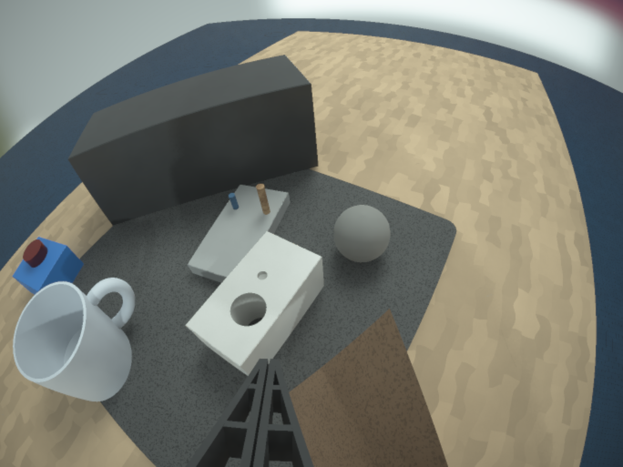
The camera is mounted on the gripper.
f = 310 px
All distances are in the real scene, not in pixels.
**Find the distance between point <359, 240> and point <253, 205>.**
about 10.7 centimetres

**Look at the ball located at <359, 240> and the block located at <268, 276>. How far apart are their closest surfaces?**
about 2.1 centimetres

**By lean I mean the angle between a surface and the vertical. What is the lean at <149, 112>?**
about 90°

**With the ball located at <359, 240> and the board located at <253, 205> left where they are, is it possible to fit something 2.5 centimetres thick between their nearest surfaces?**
yes

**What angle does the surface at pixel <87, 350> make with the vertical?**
about 1°

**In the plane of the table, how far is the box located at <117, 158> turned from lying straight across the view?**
about 17°

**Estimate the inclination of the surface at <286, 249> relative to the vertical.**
about 90°

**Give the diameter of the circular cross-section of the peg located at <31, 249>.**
about 2.7 centimetres

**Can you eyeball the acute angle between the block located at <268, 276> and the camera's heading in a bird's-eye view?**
about 37°

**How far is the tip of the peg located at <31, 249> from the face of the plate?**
about 1.1 centimetres

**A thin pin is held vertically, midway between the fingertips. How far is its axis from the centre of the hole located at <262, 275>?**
about 7.0 centimetres

